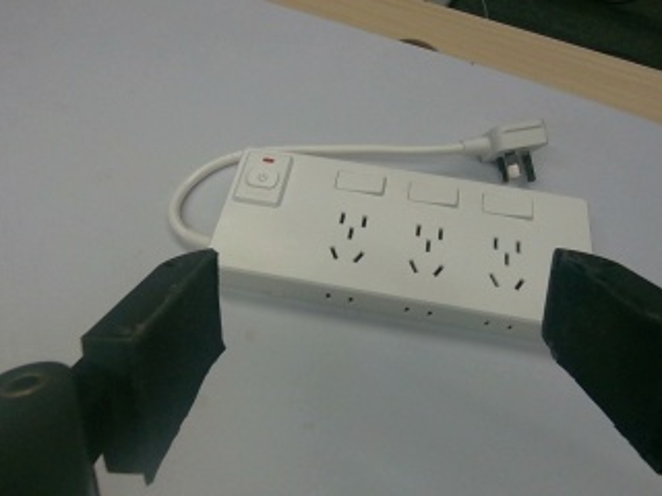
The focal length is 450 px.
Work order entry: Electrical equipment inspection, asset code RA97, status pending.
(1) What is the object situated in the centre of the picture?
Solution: It is a white power strip with several sockets and switches.
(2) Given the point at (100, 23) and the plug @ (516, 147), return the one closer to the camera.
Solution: the plug @ (516, 147)
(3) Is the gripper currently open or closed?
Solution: The gripper is open, with its two dark jaws set apart.
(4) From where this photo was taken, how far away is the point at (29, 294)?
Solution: 10.4 inches
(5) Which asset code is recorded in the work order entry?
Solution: The recorded asset code is RA97.
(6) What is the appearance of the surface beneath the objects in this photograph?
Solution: The surface is plain, smooth and pale grey.
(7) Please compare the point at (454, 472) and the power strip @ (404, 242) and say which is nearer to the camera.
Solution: the point at (454, 472)
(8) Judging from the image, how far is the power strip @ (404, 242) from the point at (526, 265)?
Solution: 2.7 inches
